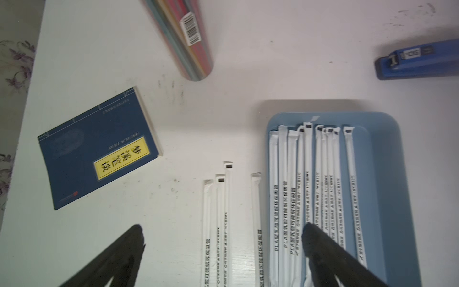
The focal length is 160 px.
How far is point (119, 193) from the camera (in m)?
0.267
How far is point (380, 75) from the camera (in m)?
0.275
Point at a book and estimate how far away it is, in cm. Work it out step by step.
Position in the image: (102, 144)
Opposite edges: (47, 172), (149, 120)
Apparent span = √((149 - 47)² + (172 - 120)²) = 114 px
Real span ≈ 18.9 cm
Distance = focal length × real span / apparent span = 160 × 18.9 / 114 = 26.5 cm
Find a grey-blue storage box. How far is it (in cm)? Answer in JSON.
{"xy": [388, 230], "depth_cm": 23.4}
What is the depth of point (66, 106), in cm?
29.4
